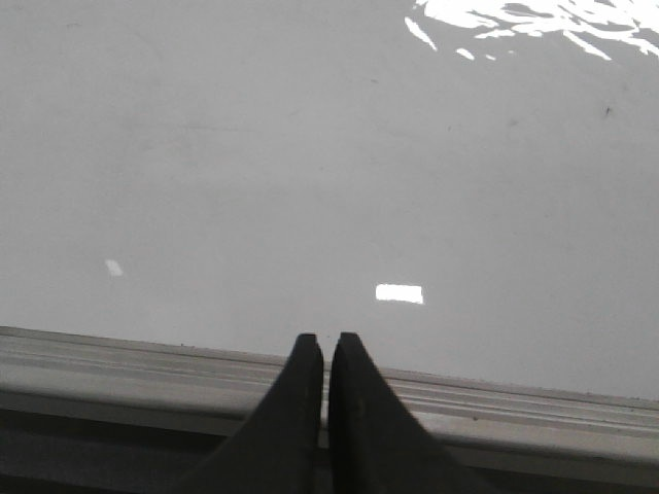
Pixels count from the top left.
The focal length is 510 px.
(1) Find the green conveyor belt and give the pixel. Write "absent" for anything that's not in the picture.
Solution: absent
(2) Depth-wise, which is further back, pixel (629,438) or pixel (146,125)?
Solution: pixel (146,125)
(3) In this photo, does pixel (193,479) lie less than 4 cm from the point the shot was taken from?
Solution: no
